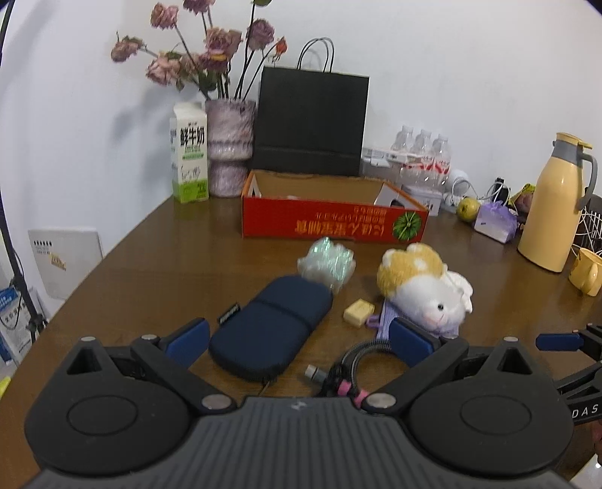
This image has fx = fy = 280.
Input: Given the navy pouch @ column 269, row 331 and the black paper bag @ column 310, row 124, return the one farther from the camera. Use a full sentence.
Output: Given the navy pouch @ column 269, row 331 and the black paper bag @ column 310, row 124, the farther one from the lens is the black paper bag.
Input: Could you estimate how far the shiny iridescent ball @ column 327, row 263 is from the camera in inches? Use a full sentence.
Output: Seen from the camera, the shiny iridescent ball @ column 327, row 263 lies at a depth of 12.3 inches.
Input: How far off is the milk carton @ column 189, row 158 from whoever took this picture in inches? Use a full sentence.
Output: The milk carton @ column 189, row 158 appears at a camera distance of 22.3 inches.
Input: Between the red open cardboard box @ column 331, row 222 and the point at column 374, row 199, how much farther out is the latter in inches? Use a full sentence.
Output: Behind the red open cardboard box @ column 331, row 222, at a greater camera distance, sits the point at column 374, row 199, by 8.7 inches.
